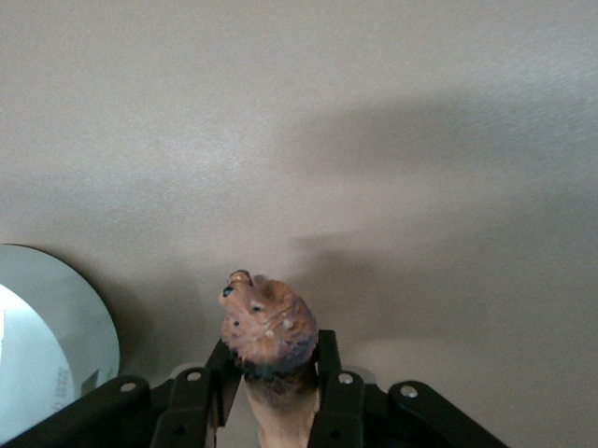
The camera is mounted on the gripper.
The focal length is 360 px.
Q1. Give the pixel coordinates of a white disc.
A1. (47, 346)

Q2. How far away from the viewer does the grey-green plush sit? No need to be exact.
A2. I don't see the grey-green plush anywhere in the frame.

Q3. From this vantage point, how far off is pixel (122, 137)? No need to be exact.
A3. It's 0.18 metres away.

